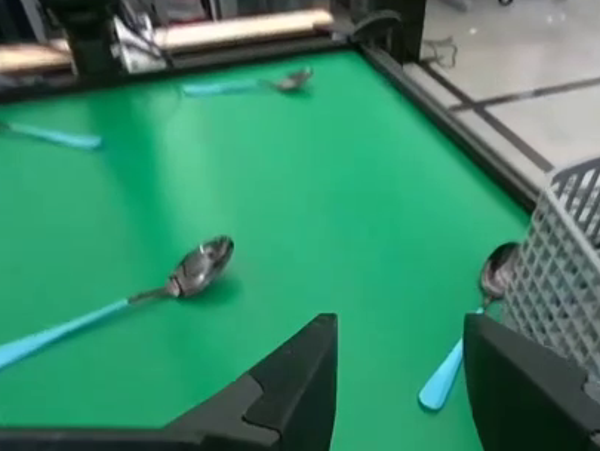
Prompt: Should the hand be moved left or right to match up with the light-blue handle at column 0, row 356?
Response: left

Prompt: Should the hand be moved left or right to match up with the spoon at column 200, row 267?
Response: left

Prompt: camera image wise should i go up or down to be aiming at the light-blue handle at column 0, row 356
Response: down

Prompt: Robot, how far forward along the gripper's axis is the spoon at column 200, row 267 from your fingertips? Measure in centimetres. Number only.
Response: 25.5

